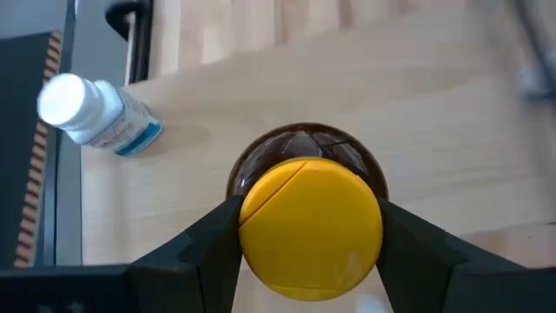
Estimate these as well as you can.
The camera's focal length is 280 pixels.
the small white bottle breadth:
0.05 m
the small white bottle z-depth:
0.22 m
